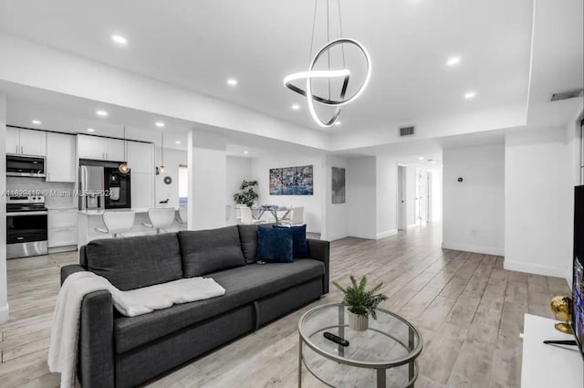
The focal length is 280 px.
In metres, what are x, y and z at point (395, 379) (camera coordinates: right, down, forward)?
(0.71, 1.27, 1.93)

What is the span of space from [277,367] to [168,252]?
4.57ft

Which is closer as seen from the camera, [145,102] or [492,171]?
[145,102]

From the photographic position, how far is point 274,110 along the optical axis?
4797mm

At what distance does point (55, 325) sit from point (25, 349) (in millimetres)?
965

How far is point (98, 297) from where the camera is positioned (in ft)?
5.37

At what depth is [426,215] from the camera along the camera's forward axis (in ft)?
36.6

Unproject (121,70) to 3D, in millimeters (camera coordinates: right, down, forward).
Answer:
(-1982, -1435, 3262)

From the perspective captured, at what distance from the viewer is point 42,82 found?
2744 mm

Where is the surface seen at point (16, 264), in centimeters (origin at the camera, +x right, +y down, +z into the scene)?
(-488, 125, 496)

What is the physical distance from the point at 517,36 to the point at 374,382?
3.15 meters

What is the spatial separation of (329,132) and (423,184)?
257 inches

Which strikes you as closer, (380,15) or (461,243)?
(380,15)

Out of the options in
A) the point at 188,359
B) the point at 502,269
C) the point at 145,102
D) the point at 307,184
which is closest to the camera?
the point at 188,359

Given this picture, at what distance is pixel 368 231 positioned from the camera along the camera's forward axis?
7.57 metres

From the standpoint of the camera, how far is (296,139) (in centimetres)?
572

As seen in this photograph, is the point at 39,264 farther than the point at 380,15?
Yes

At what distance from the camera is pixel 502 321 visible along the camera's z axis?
2.78 metres

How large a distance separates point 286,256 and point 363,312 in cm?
151

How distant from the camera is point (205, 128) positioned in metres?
4.32

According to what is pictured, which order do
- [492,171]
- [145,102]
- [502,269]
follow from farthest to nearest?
[492,171] > [502,269] > [145,102]

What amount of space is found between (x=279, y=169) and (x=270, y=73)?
6000 mm

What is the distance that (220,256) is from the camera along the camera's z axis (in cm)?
290
